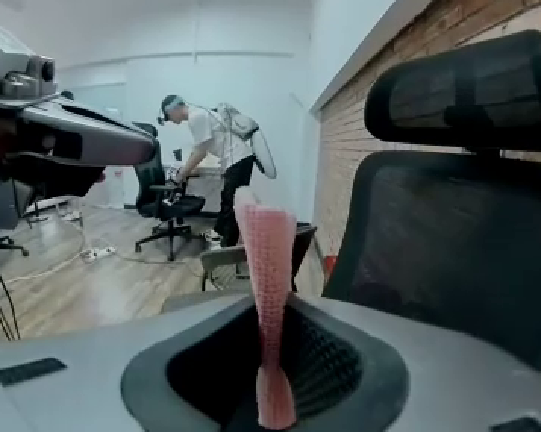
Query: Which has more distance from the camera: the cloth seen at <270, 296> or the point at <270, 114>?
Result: The point at <270, 114>, I'd say.
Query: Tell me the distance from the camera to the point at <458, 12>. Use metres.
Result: Roughly 0.34m.
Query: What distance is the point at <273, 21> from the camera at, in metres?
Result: Roughly 2.39m from the viewpoint.
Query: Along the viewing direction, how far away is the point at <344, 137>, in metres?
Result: I'd estimate 1.56m.
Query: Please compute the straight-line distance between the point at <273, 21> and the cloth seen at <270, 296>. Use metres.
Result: Approximately 3.48m.
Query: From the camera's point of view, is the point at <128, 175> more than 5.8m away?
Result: no
